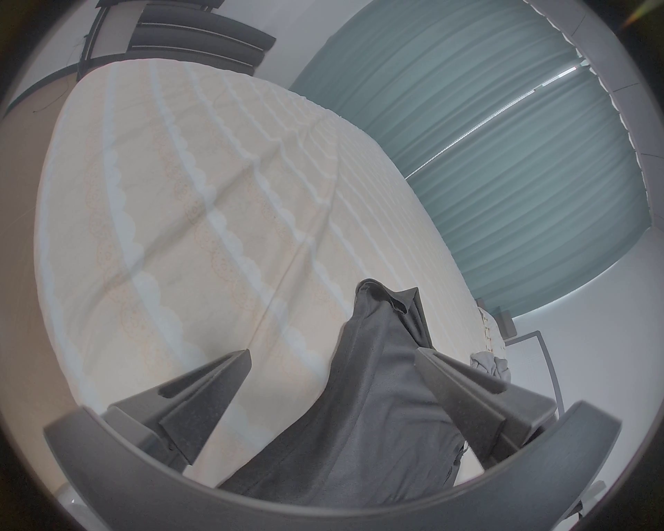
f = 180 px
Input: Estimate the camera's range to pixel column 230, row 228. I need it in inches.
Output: roughly 6 inches
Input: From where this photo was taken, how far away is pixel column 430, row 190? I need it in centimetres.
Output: roughly 130 centimetres
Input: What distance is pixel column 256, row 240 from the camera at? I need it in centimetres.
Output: roughly 16 centimetres
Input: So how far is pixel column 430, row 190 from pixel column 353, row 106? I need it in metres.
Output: roughly 1.02 metres
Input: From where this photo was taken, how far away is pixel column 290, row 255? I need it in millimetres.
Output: roughly 178 millimetres
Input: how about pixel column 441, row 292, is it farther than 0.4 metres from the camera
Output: yes
